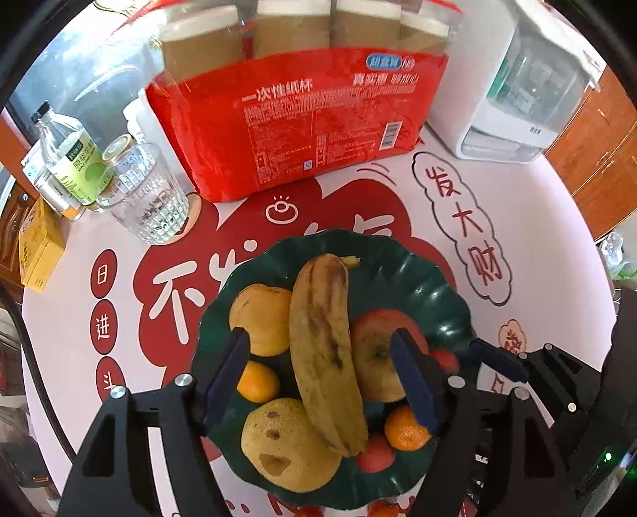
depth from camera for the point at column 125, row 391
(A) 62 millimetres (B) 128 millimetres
A
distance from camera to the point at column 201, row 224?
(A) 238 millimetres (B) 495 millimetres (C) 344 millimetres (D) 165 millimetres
A
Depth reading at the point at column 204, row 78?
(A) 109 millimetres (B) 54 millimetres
A
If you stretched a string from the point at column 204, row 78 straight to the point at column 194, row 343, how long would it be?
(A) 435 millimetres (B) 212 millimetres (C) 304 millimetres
B
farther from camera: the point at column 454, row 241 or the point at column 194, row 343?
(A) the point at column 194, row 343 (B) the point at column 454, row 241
B
